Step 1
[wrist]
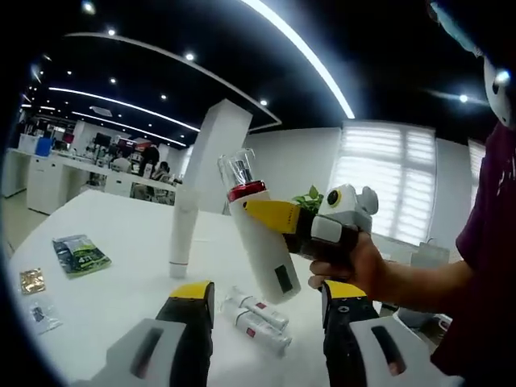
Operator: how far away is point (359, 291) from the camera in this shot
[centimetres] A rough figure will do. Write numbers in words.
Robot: eight centimetres
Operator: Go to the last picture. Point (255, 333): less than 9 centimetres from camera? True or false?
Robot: false
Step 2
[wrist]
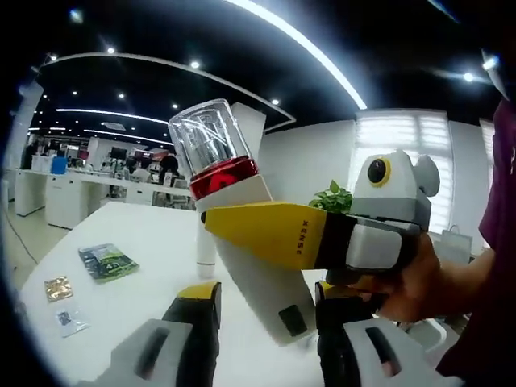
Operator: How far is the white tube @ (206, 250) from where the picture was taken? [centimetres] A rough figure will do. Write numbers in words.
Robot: thirty-two centimetres
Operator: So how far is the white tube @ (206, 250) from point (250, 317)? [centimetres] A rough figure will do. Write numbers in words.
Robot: sixteen centimetres
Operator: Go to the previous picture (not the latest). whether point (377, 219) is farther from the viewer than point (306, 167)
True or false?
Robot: false
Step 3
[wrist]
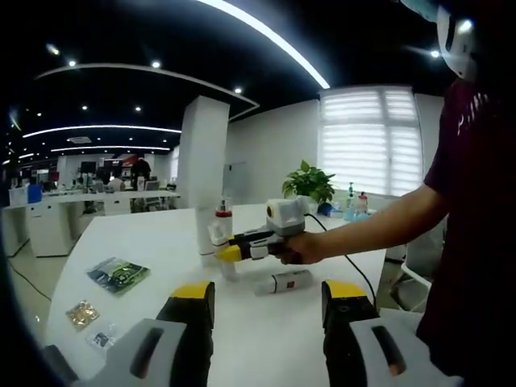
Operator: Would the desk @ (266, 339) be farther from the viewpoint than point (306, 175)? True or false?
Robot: false
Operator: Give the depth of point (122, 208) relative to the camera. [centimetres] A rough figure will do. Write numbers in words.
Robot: one hundred sixty centimetres
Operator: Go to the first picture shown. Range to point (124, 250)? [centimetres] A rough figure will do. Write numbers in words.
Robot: twenty-nine centimetres
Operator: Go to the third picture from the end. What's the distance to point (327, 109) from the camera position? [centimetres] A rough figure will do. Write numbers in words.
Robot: two hundred fifty-three centimetres
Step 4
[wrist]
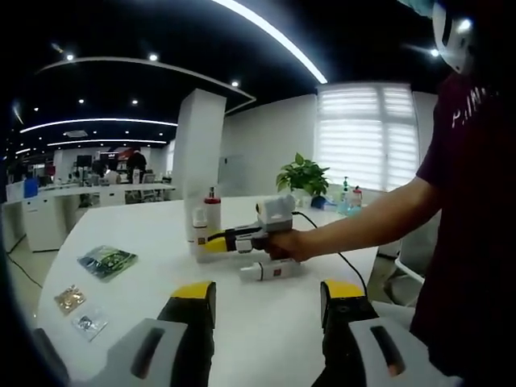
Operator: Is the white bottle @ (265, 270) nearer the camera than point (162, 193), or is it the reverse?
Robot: the white bottle @ (265, 270)
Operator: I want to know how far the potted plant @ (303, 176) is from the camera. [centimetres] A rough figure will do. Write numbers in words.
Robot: one hundred fourteen centimetres
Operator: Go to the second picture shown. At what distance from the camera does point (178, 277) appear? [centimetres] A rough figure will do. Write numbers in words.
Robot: twenty-nine centimetres
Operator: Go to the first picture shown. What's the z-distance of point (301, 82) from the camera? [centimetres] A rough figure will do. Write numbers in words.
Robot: two hundred three centimetres
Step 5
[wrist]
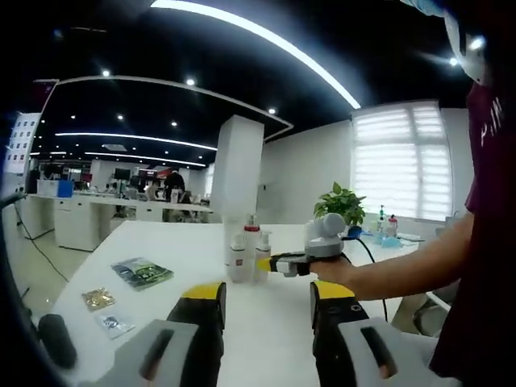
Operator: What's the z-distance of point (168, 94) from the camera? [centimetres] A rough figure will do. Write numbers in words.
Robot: two hundred twenty-eight centimetres
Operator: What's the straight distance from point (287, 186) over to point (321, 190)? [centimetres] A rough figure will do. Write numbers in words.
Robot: seventy-seven centimetres
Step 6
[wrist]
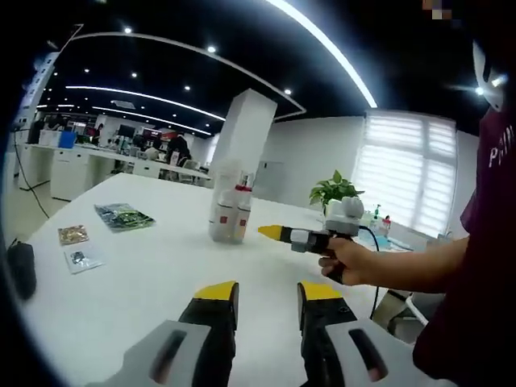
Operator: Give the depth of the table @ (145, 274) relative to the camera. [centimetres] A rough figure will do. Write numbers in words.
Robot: sixteen centimetres
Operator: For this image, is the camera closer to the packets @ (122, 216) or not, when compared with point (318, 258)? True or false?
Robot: true
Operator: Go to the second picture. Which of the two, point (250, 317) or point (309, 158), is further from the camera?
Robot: point (309, 158)
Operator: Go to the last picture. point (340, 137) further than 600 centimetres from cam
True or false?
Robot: false
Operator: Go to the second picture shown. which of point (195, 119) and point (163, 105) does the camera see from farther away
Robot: point (163, 105)
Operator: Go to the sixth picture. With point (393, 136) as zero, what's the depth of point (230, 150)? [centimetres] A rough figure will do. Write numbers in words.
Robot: eighty-two centimetres
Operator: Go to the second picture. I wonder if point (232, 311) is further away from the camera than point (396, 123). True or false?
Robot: false
